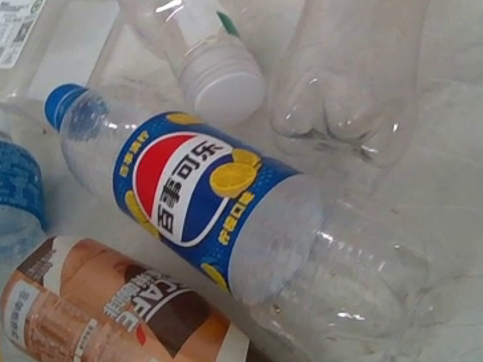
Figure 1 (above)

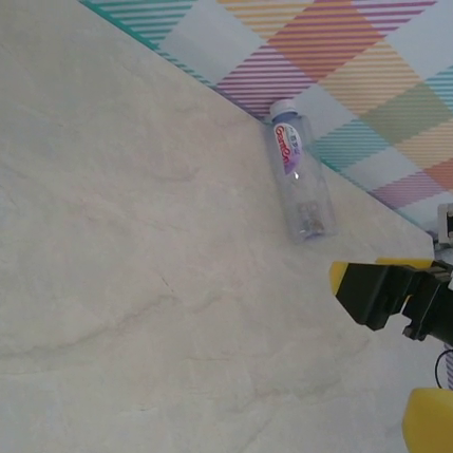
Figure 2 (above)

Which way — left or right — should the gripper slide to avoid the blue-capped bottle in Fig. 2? Left
